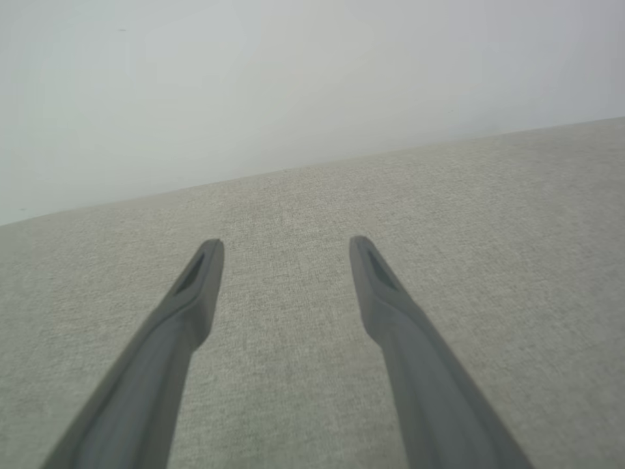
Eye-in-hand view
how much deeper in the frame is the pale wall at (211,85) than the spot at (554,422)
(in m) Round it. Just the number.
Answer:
0.33
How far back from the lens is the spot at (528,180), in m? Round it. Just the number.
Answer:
0.27
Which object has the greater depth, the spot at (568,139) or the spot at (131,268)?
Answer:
spot at (568,139)
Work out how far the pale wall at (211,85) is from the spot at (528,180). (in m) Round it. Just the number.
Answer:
0.42
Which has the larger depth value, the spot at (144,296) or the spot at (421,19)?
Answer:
spot at (421,19)
